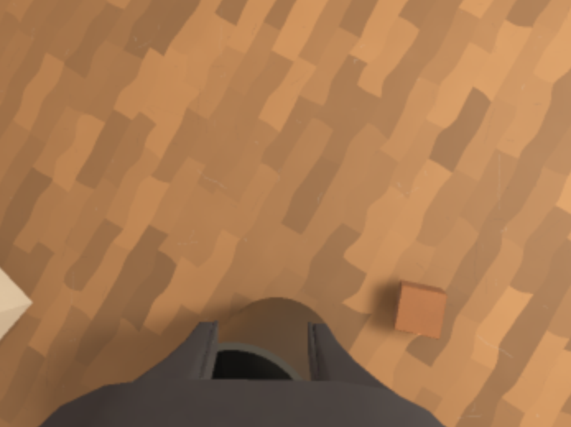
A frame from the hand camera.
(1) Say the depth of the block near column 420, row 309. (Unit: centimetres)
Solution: 32.5
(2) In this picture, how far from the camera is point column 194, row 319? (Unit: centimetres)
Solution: 36.9
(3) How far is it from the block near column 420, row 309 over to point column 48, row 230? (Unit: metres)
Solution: 0.238
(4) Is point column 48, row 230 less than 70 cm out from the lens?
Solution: Yes.
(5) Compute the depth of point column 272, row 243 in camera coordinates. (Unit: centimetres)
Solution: 36.1
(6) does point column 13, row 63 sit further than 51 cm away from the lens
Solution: No.
